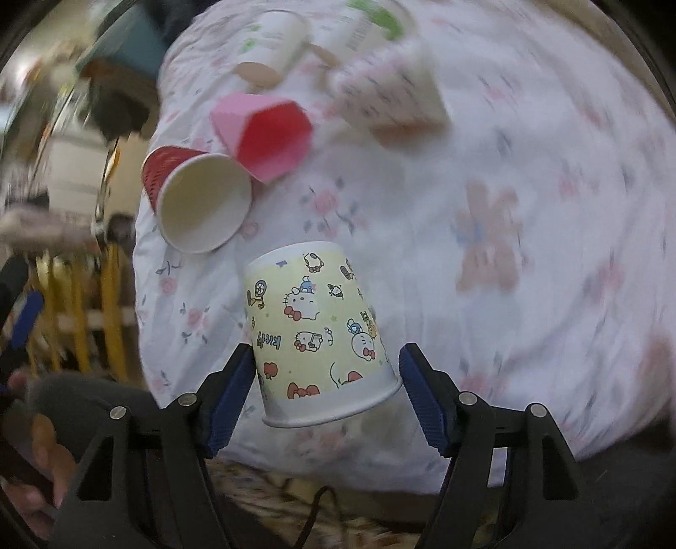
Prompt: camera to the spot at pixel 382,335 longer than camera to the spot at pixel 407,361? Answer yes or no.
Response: Yes

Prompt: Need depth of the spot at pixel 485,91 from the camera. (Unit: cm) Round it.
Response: Around 15cm

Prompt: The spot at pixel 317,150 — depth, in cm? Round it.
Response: Around 21cm

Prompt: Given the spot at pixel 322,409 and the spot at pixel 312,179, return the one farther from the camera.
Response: The spot at pixel 312,179

